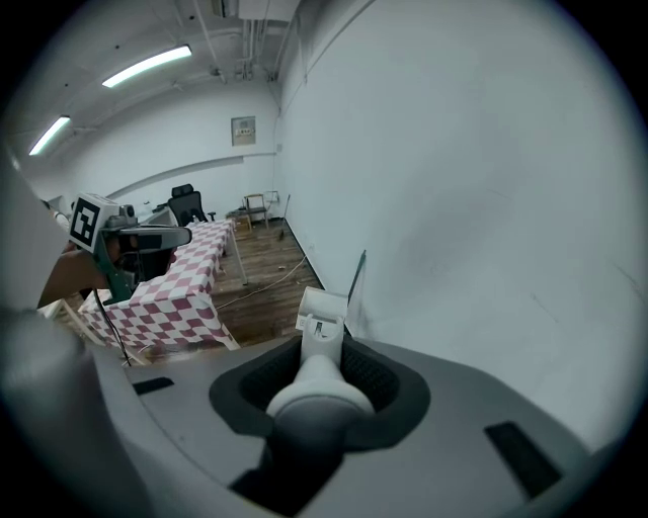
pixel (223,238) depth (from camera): 939 millimetres
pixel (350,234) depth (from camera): 881 millimetres
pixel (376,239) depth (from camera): 677 millimetres
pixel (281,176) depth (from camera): 2624 millimetres
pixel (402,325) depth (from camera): 596 millimetres
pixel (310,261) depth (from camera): 1863 millimetres
